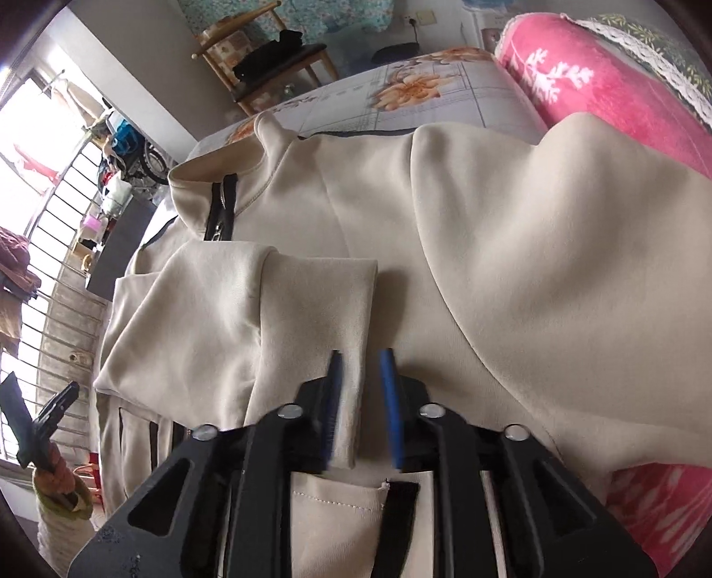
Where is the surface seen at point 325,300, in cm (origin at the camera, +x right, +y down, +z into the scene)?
(-1.7, 0.6, 14.8)

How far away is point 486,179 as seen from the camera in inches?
5.74

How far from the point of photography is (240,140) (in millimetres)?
269

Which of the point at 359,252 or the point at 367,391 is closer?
the point at 367,391

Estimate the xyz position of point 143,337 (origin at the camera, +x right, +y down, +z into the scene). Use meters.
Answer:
(-0.178, 0.040, 0.175)

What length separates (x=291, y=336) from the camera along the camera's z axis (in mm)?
144

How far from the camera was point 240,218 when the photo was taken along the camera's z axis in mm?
247

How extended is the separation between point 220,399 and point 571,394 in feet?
0.632

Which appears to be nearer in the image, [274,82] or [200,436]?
[200,436]

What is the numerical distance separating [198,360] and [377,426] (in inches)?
5.19

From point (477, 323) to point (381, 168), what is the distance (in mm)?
138

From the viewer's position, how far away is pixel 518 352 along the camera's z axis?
0.101 meters

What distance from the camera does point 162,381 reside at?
6.69 inches

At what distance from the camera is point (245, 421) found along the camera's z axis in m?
0.130

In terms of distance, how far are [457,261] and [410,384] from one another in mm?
71

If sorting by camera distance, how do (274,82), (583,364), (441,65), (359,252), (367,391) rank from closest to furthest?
1. (583,364)
2. (367,391)
3. (359,252)
4. (441,65)
5. (274,82)

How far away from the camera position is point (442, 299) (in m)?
0.130
